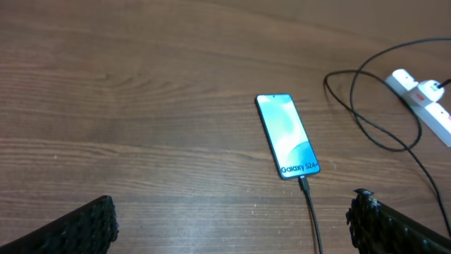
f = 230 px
Input: Please report the distance between the lens and the phone at (292,149).
Output: About 0.384 meters
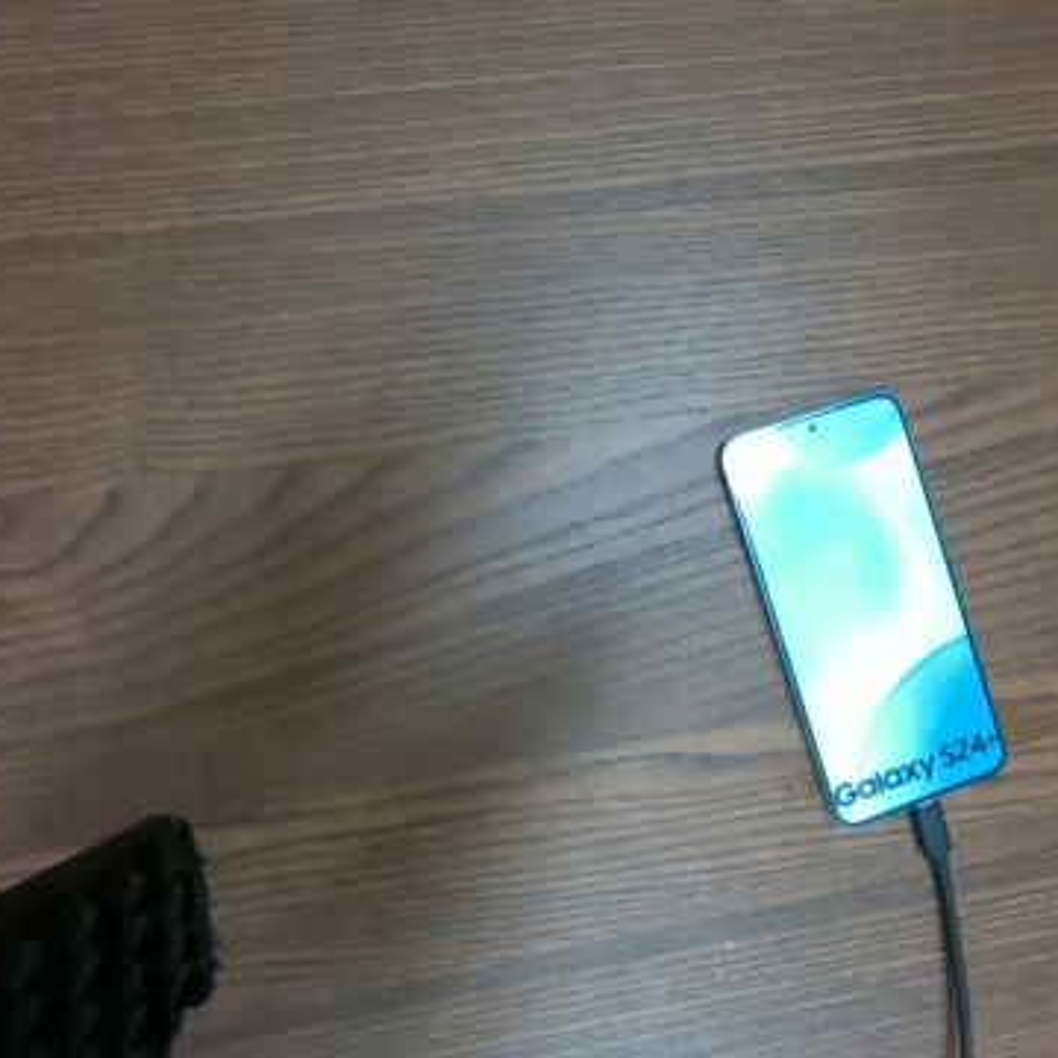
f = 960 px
Input: Please report the distance between the lens and the phone at (824,480).
Output: About 0.369 meters
